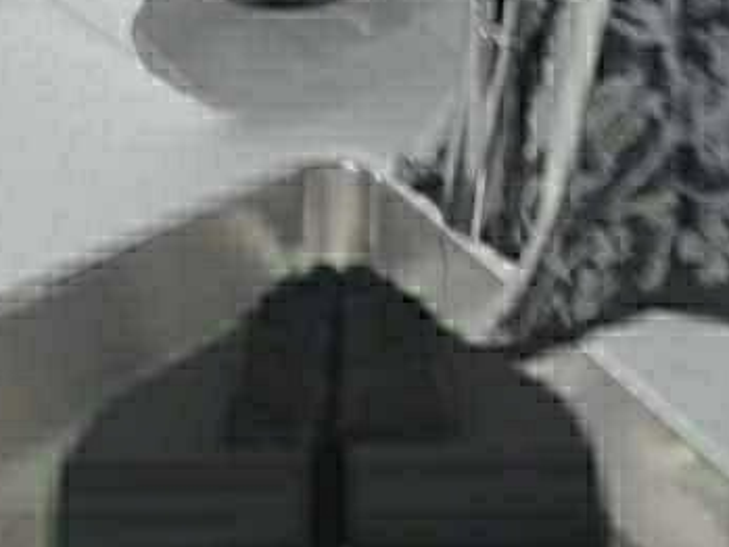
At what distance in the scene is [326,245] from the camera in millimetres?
784

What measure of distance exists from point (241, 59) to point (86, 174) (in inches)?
4.98

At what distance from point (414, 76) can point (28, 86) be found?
0.747ft

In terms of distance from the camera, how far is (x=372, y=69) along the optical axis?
80.9 cm

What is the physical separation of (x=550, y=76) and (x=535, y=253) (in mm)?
58

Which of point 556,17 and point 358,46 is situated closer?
point 556,17

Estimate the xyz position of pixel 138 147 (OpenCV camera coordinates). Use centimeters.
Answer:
(-12.7, -7.1, 75.8)

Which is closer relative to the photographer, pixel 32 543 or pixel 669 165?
pixel 669 165

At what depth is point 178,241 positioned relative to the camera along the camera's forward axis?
2.397 feet

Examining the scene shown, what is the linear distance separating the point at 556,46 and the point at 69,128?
434 mm

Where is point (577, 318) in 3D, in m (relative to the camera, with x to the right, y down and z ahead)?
(0.074, 0.016, 0.472)

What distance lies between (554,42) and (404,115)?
1.274 feet

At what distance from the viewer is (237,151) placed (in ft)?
2.496

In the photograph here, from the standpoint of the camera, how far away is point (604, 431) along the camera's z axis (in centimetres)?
66.7

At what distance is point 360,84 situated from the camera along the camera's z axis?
79.9 cm

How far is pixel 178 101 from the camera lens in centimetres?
78.8

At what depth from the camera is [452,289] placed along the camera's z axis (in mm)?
725

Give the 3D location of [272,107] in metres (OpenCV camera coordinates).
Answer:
(-0.054, -0.097, 0.784)

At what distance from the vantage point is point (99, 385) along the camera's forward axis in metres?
0.750

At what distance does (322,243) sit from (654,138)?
1.232 ft

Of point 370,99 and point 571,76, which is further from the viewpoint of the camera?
point 370,99
